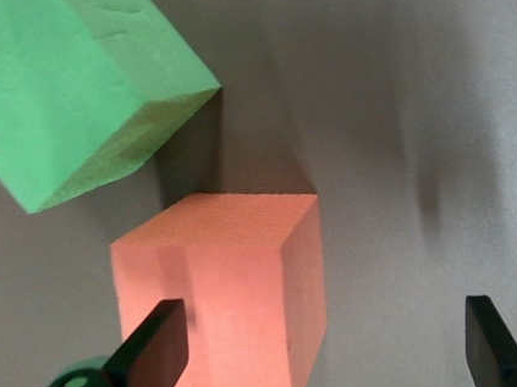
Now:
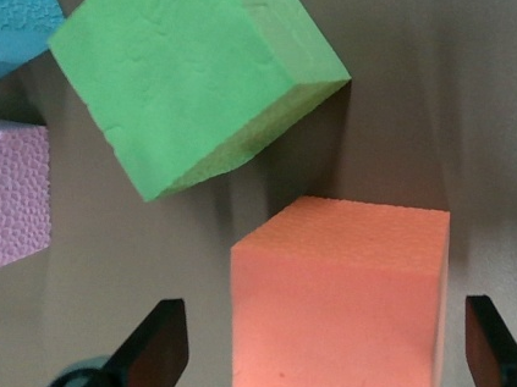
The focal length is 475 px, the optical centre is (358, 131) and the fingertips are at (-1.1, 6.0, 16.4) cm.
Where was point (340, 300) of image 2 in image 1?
[205, 277]
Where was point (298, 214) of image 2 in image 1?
[181, 209]
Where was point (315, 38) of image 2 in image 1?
[182, 54]
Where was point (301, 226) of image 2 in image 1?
[179, 220]
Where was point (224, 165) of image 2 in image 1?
[109, 174]
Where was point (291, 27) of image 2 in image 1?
[153, 48]
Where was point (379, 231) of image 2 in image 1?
[247, 217]
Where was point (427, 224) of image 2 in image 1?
[292, 206]
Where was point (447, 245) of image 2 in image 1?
[314, 223]
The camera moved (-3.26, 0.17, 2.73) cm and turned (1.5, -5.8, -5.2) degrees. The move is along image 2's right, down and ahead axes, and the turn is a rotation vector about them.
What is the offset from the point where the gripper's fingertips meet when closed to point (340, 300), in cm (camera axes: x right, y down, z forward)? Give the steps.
Match in image 1: (205, 277)
Lens distortion: small
Without the rotation = (205, 277) rotated by (-1.5, 5.8, 5.2) degrees = (243, 274)
Disparity in x = 243 - 340 = -97 px
Pixels from centre = 243 - 358 = -115 px
Depth = (focal length * move right - pixels from centre * move ahead) / disparity = (475 * (-3.26) - (-115) * 2.73) / (-97) = (-1548.5 - (-313.95)) / (-97) = -1234.55 / (-97) = 12.7 cm
Right of the camera = (x - centre x) * depth / focal length = (340 - 358) * 12.7 / 475 = -0.5 cm
Down from the camera = (y - centre y) * depth / focal length = (300 - 131) * 12.7 / 475 = 4.5 cm
From the fingertips = (right, down, depth) - fingertips = (-0.5, 4.5, 12.7) - (-1.1, 6.0, 16.4) = (0.6, -1.5, -3.7) cm
Between the fingers? maybe
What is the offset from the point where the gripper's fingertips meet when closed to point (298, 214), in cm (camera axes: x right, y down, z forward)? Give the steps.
Match in image 1: (181, 209)
Lens distortion: small
Without the rotation = (181, 209) rotated by (-1.5, 5.8, 5.2) degrees = (227, 205)
Disparity in x = 227 - 298 = -71 px
Pixels from centre = 227 - 358 = -131 px
Depth = (focal length * move right - pixels from centre * move ahead) / disparity = (475 * (-3.26) - (-131) * 2.73) / (-71) = (-1548.5 - (-357.63)) / (-71) = -1190.87 / (-71) = 16.8 cm
Right of the camera = (x - centre x) * depth / focal length = (298 - 358) * 16.8 / 475 = -2.1 cm
Down from the camera = (y - centre y) * depth / focal length = (214 - 131) * 16.8 / 475 = 2.9 cm
From the fingertips = (right, down, depth) - fingertips = (-2.1, 2.9, 16.8) - (-1.1, 6.0, 16.4) = (-1.0, -3.1, 0.4) cm
Between the fingers? no
